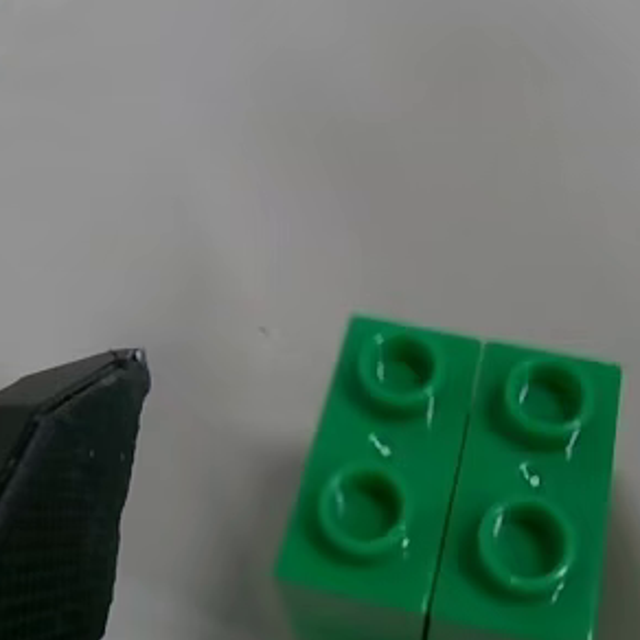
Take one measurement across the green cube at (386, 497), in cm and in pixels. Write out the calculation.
True size ≈ 1.7 cm
Edge pixels: (302, 482), (447, 508)
Apparent size = √((447 − 302)² + (508 − 482)²) = 147 px
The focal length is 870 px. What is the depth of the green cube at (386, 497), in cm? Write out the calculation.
Distance from the camera = focal length × true size ÷ apparent size = 870 × 1.7 ÷ 147 = 10.1 cm
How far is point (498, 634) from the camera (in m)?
0.09
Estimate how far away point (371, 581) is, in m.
0.09
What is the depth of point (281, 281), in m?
0.15
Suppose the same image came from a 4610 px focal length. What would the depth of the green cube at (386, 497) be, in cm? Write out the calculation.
Distance from the camera = focal length × true size ÷ apparent size = 4610 × 1.7 ÷ 147 = 53.3 cm
